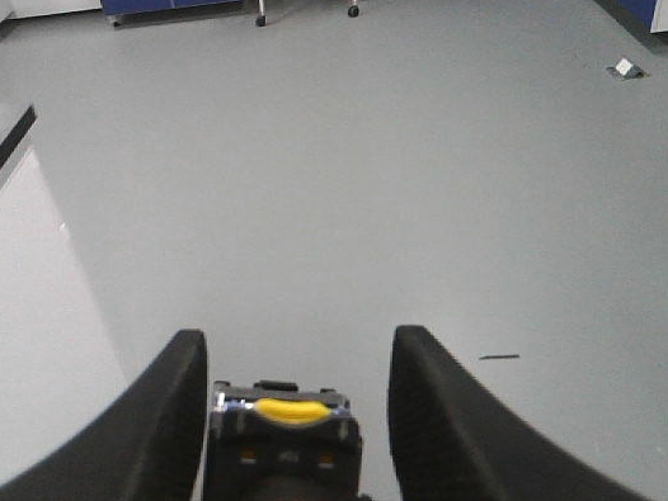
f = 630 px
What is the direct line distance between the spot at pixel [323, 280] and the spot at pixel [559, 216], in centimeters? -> About 69.5 centimeters.
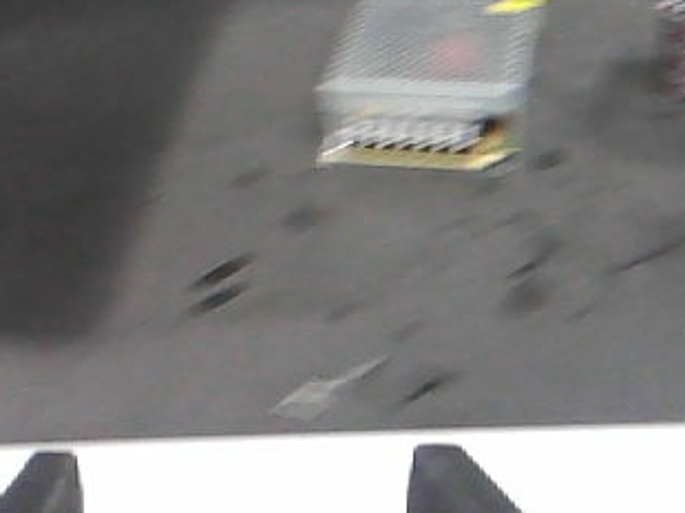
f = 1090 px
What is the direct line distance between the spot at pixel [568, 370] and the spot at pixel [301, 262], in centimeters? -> About 13.6 centimeters.
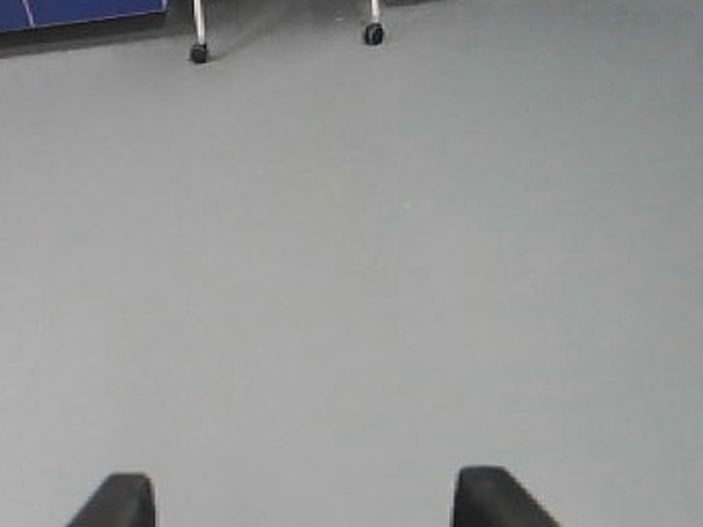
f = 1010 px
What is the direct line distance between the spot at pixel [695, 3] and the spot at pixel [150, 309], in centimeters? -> About 174.4 centimeters.
